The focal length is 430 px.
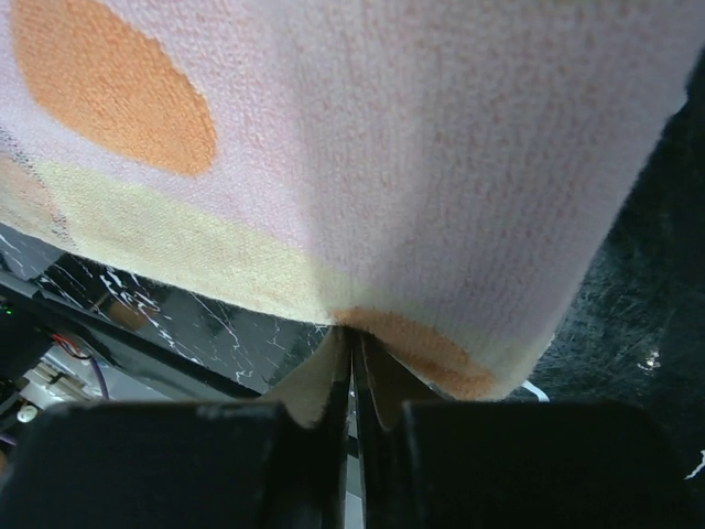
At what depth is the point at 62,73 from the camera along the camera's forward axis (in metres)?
0.093

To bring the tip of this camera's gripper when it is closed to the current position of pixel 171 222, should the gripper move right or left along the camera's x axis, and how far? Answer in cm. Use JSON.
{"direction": "left", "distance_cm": 4.9}

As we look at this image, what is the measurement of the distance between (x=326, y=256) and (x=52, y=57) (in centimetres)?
7.2

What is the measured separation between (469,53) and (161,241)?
102mm

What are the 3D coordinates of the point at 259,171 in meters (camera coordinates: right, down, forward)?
(-0.021, -0.021, 0.092)

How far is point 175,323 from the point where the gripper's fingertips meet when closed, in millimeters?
152

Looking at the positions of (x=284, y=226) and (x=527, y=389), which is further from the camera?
(x=527, y=389)

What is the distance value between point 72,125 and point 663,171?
125mm

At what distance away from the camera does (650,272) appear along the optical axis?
8.0 centimetres

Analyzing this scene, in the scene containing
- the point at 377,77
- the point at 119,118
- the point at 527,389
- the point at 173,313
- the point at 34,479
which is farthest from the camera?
the point at 173,313

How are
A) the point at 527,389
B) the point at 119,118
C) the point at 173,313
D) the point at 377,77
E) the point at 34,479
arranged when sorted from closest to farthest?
the point at 34,479
the point at 377,77
the point at 119,118
the point at 527,389
the point at 173,313

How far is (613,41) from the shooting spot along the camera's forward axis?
2.17 inches

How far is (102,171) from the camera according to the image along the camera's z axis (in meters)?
0.113

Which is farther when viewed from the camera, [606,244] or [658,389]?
[658,389]

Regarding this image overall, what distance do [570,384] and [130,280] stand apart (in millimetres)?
216

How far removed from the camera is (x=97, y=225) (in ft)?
0.442

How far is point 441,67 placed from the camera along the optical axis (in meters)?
0.063

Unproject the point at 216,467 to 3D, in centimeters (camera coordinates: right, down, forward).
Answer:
(-1.1, 1.5, 3.3)

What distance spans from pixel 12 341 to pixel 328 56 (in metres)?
0.499

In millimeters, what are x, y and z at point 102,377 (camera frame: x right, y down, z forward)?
(-319, 136, 537)

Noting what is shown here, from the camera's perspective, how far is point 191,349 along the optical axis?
0.938 ft

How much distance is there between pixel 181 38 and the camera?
3.03 inches

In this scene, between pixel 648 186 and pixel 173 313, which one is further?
pixel 173 313

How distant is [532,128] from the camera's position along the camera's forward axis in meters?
0.064

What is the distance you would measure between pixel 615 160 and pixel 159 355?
361mm

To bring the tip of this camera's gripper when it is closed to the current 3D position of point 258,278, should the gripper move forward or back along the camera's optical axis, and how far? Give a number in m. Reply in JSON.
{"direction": "back", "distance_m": 0.028}

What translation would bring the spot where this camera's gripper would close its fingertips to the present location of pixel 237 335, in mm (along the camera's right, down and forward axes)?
(-59, 14, 70)
